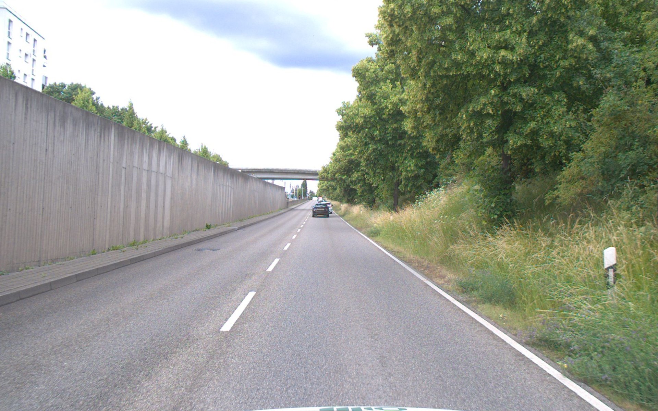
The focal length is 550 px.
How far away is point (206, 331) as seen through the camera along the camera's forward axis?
671 centimetres

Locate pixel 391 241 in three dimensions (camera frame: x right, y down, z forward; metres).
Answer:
(2.30, 1.50, 22.33)

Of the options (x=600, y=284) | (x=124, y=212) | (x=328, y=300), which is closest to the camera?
(x=600, y=284)

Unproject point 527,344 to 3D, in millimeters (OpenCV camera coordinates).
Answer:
(2191, 1531, 6259)

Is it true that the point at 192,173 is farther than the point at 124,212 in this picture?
Yes

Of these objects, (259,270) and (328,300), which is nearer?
(328,300)

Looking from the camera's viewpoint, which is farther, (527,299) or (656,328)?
(527,299)

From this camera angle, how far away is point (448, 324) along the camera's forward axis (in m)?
7.26

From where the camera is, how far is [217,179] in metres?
30.1

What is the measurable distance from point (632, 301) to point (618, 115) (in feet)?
16.9

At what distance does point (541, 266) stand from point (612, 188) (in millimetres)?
3515

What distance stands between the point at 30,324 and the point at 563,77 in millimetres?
11504

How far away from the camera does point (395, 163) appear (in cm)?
3480

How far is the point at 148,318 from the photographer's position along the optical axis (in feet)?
24.3

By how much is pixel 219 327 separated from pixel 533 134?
8.19 metres

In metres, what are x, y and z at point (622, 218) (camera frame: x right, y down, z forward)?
(4.53, 0.24, 8.69)

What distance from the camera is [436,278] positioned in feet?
38.7

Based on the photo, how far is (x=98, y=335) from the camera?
639 cm

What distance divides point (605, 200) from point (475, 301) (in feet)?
11.2

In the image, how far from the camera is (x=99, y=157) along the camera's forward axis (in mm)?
14016

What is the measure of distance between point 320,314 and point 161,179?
13.3 meters

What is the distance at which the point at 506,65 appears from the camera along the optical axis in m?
11.6

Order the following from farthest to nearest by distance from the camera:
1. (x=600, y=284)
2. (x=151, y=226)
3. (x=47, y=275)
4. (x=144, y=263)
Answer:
(x=151, y=226) > (x=144, y=263) > (x=47, y=275) > (x=600, y=284)
